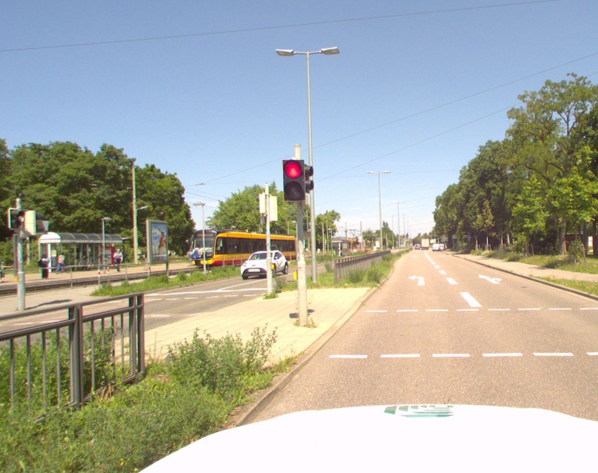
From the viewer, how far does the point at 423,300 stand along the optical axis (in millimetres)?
11085

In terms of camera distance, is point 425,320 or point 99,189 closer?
point 425,320

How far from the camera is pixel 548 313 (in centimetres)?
805

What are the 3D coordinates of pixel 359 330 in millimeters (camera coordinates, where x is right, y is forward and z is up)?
(1121, 7568, -1654)

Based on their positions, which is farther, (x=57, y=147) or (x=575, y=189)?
(x=57, y=147)

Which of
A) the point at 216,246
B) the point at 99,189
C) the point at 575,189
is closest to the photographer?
the point at 575,189

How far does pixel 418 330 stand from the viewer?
729 cm

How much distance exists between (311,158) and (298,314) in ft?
26.6

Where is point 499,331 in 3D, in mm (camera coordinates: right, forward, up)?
(3347, 6560, -1586)

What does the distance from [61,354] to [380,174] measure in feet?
129

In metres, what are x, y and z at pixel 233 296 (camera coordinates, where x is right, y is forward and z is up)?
(-1.98, 15.54, -2.01)

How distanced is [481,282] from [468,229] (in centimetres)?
5395

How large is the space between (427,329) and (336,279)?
963cm

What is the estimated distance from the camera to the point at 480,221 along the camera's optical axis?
178 feet

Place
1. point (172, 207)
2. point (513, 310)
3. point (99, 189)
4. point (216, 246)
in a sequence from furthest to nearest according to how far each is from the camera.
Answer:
point (172, 207) > point (99, 189) > point (216, 246) > point (513, 310)

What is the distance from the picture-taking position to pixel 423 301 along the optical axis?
1087 cm

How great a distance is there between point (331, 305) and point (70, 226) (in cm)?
5601

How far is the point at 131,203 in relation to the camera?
63.2m

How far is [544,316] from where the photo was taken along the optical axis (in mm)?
7799

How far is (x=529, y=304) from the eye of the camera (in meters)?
9.35

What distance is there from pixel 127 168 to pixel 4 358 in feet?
202

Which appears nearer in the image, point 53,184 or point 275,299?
point 275,299

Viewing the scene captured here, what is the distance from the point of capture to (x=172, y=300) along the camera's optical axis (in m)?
16.1
